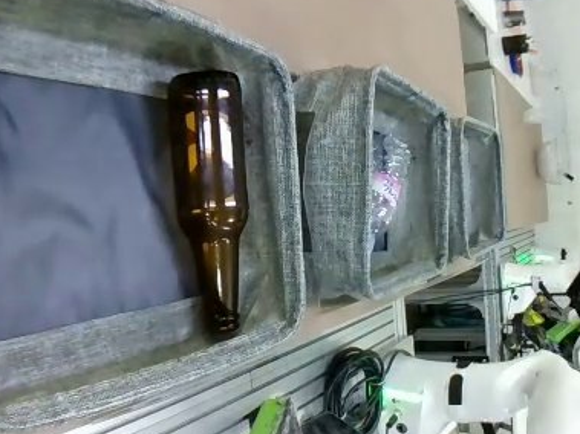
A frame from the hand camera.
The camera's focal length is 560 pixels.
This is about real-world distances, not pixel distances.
A straight line from the point at (x=579, y=135) to the point at (x=511, y=101) would be 4.6 ft long.
The 3D distance between the point at (x=444, y=80) and the point at (x=530, y=155) comes to 4.8 ft.
Of the point at (x=478, y=92) and the point at (x=530, y=155), nearest the camera position is the point at (x=478, y=92).
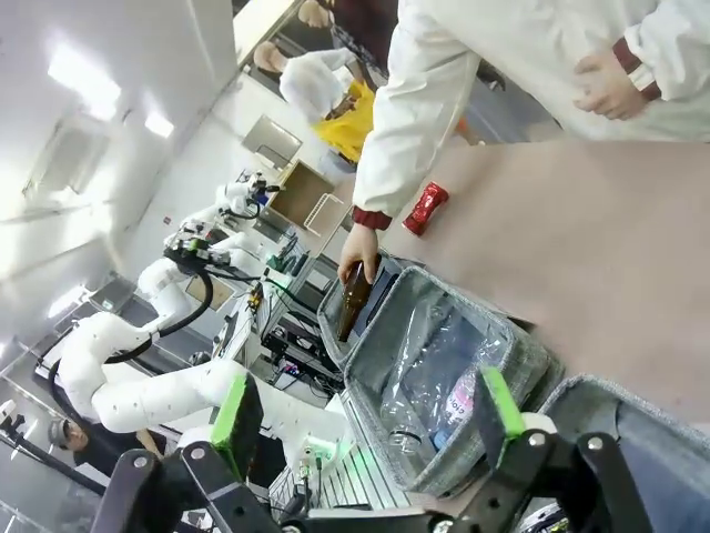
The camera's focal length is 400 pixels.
A straight line from the point at (x=14, y=181) to the point at (x=85, y=211) would be 4.2 ft long.
The 3D distance between the point at (x=546, y=288) and the point at (x=150, y=243) comes to 17.4 ft.
Of the point at (x=44, y=80) and the point at (x=150, y=243), nearest the camera position is the point at (x=44, y=80).
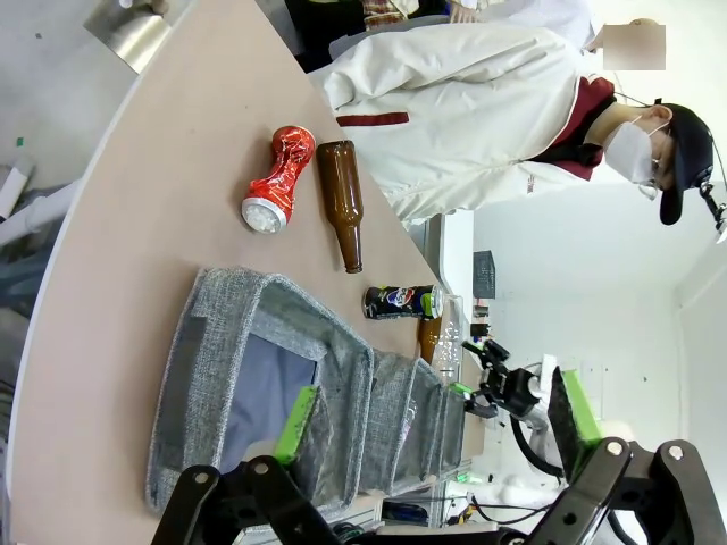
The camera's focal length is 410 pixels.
A straight line from the point at (x=280, y=489) to the point at (x=128, y=412) would be 0.8 ft long.
The 3D distance between the point at (x=545, y=237) and the point at (x=459, y=249) comes to 5.7 ft.
Of the point at (x=128, y=412) and the point at (x=702, y=249), nearest the camera position is the point at (x=128, y=412).
